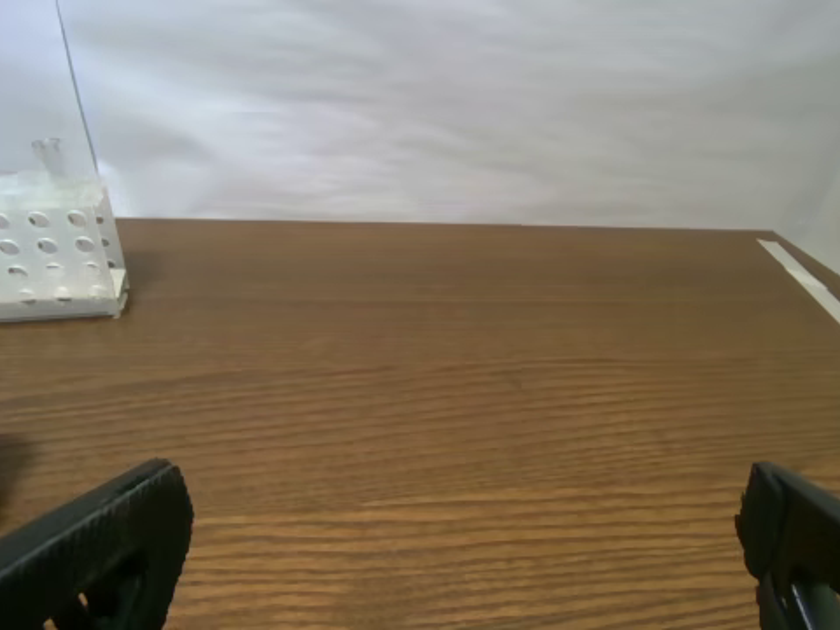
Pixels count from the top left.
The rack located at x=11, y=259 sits 17.0 inches from the gripper's fingertips.
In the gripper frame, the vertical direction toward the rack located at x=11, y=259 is down.
